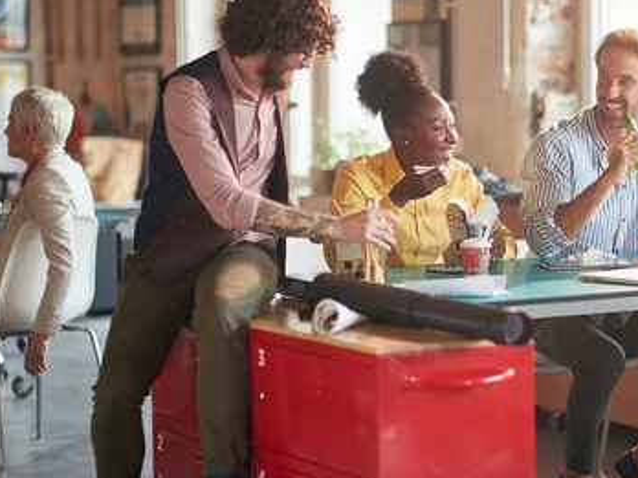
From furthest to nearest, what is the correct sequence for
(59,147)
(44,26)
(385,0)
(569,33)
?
(44,26), (385,0), (569,33), (59,147)

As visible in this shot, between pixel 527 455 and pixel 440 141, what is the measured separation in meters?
1.13

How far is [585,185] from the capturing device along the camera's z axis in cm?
436

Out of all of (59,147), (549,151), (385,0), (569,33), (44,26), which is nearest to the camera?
(549,151)

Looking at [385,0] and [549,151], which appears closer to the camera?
[549,151]

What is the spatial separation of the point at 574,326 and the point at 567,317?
36mm

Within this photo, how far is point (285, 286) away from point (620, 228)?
1.15 m

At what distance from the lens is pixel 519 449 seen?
127 inches

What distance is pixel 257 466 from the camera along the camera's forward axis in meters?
3.50

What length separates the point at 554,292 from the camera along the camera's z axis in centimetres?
355

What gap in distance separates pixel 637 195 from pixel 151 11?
696cm

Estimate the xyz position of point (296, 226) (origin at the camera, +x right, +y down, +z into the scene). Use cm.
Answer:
(-5, -3, 352)

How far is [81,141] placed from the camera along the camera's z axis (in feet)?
34.5

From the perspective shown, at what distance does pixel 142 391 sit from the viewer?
3.74m

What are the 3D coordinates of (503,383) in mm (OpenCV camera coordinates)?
(378, 297, 3184)

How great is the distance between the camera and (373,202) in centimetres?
374

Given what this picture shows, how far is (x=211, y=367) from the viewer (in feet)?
11.3

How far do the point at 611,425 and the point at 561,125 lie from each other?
5.27 feet

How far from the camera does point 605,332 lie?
4.35 meters

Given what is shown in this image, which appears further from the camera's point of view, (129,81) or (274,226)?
(129,81)

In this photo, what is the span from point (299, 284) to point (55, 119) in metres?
1.82

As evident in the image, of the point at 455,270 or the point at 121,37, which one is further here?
the point at 121,37

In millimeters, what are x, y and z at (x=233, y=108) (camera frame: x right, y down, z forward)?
(-199, -305, 3659)
